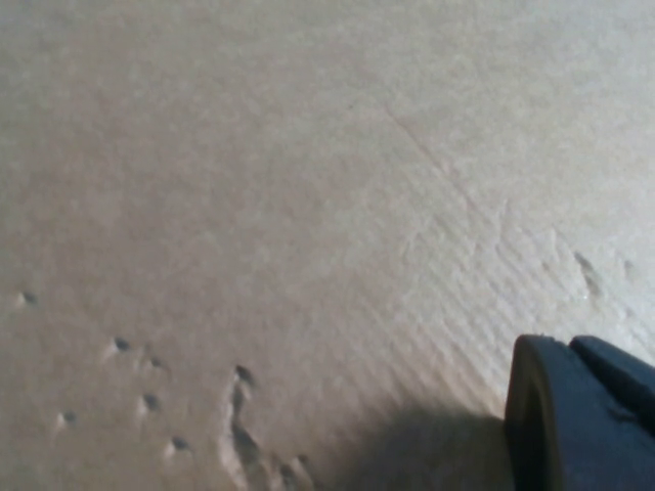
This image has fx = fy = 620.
| distance from camera to point [385, 299] (centimetres) | 13 |
| which farther point [619, 303] or point [39, 294] | point [619, 303] |
| closer to camera (point [199, 295] vs point [555, 67]) | point [199, 295] |
| distance between point [619, 303] and point [333, 73] (centimetres) | 9 |
| depth to point [333, 73] (centimetres) | 17 |
| point [460, 117] distance from viewpoint (centimetres) | 17 |
